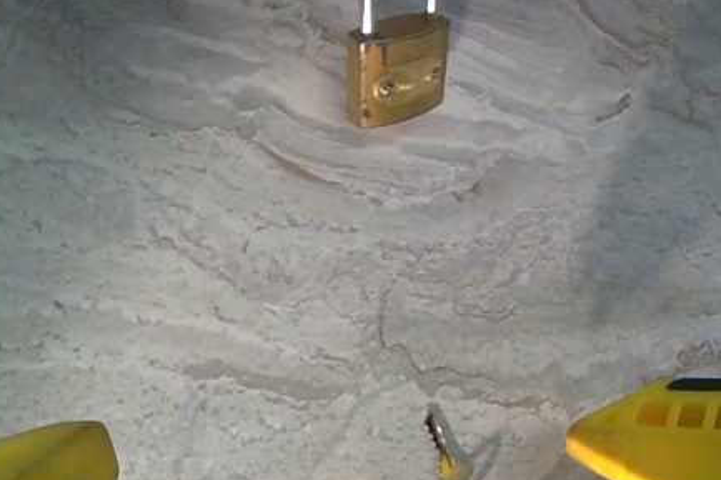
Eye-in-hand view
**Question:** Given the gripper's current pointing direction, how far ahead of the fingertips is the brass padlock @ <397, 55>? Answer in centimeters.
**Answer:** The brass padlock @ <397, 55> is 10.2 centimeters ahead.

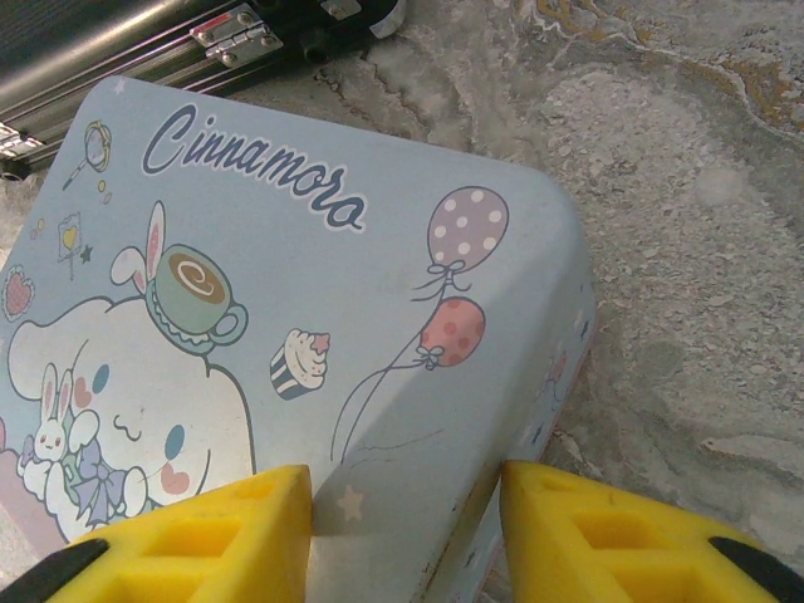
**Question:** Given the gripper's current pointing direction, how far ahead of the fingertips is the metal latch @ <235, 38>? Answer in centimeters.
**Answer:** The metal latch @ <235, 38> is 15.9 centimeters ahead.

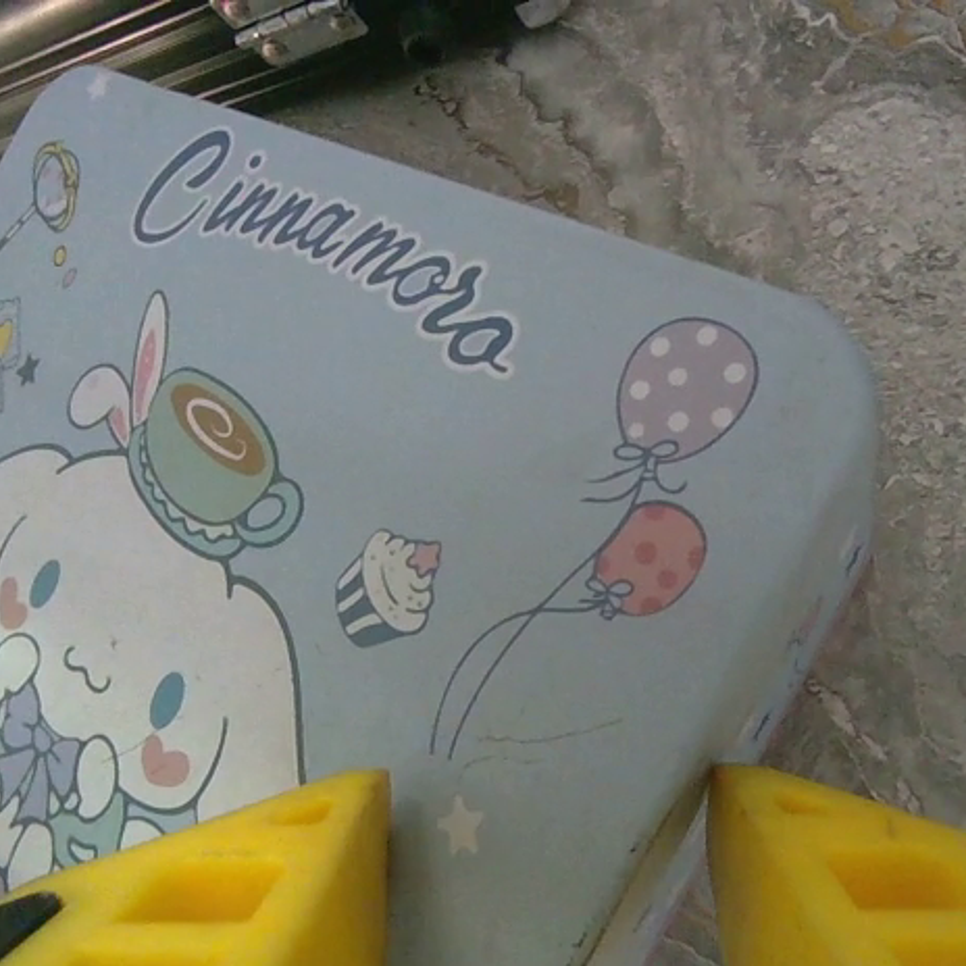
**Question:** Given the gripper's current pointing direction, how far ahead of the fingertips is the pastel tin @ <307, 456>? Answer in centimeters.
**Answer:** The pastel tin @ <307, 456> is 3.3 centimeters ahead.

